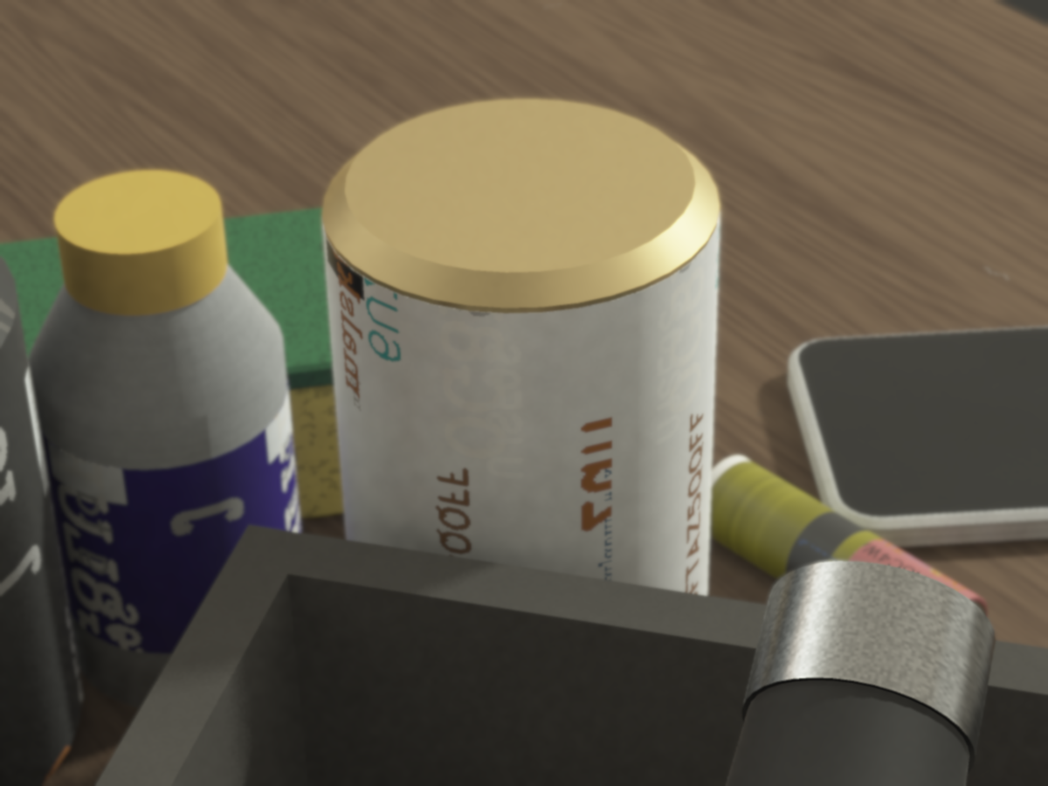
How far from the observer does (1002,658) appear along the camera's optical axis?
0.362 metres

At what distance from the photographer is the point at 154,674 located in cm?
46.1

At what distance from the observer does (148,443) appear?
42.9 centimetres

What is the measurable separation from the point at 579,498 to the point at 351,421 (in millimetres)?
42

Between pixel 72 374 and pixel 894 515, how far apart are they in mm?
178

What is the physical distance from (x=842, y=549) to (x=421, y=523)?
0.114 metres

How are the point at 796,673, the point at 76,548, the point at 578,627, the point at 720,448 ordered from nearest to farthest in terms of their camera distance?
the point at 796,673 < the point at 578,627 < the point at 76,548 < the point at 720,448

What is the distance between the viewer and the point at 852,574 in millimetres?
299

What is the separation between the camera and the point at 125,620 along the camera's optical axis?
45.4cm

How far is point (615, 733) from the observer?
383 millimetres

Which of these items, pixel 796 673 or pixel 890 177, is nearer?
pixel 796 673

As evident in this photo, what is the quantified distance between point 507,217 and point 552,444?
0.037 meters

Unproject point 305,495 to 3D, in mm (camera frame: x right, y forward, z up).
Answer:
(-47, 511, -22)

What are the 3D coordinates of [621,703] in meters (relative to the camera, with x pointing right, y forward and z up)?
(0.016, 0.379, -0.050)

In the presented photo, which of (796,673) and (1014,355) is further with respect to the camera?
(1014,355)

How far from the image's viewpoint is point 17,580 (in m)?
0.417

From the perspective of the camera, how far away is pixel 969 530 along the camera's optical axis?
0.501m
